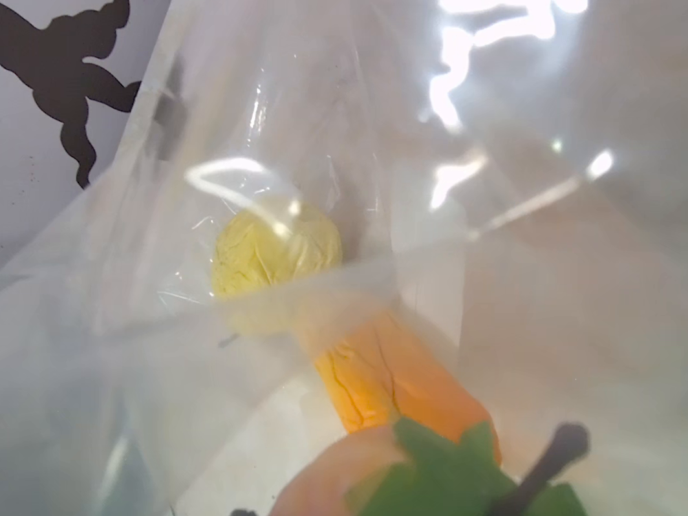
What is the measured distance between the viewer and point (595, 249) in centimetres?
16.4

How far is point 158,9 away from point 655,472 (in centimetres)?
60.3

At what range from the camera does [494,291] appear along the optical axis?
7.48 inches

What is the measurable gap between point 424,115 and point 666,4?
11.2 centimetres

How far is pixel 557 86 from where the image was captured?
0.186m

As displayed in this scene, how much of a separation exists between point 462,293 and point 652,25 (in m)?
0.128

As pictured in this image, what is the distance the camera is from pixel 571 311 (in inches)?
6.54

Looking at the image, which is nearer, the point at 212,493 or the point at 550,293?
the point at 550,293

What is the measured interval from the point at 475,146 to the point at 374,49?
0.099m

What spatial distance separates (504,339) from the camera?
0.601 ft

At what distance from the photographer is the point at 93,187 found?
21.91 inches

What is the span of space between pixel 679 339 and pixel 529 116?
0.353ft

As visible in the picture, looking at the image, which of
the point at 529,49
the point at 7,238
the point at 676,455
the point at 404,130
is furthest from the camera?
the point at 7,238

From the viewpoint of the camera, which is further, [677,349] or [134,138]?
[134,138]

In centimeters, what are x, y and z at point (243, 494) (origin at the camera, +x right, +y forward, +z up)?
(-6.2, 28.1, -14.2)

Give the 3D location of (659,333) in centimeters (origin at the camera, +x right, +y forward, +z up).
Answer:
(11.5, 14.4, -2.6)

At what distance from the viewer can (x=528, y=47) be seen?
199 millimetres

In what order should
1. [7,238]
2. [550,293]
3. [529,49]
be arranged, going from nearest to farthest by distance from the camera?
[550,293] < [529,49] < [7,238]

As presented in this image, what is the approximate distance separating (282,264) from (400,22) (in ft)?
0.482

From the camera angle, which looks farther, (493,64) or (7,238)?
(7,238)

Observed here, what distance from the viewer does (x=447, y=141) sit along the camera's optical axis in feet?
0.724

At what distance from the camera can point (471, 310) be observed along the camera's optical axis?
19.6 centimetres

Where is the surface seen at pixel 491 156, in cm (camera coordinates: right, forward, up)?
(7.1, 20.3, 4.5)
